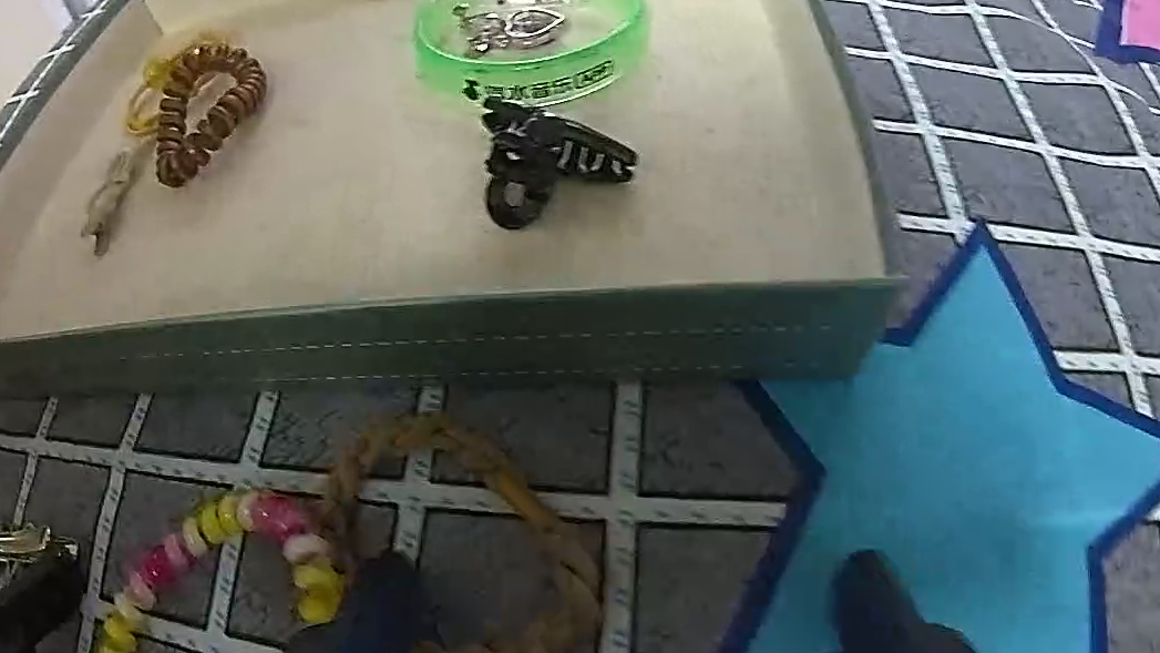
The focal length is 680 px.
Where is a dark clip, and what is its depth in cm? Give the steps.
Position in the image: (535, 148)
Endpoints: (486, 164), (635, 158)
Size in the image = √((635 - 486)² + (164 - 158)²) = 149 px
Real size ≈ 3.6 cm
Distance = focal length × real size / size in the image = 680 × 3.6 / 149 = 16.4 cm
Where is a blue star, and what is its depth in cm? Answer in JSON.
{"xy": [961, 458], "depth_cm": 13.3}
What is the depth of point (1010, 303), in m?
0.151
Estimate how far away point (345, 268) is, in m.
0.160
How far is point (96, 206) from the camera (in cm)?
17.9
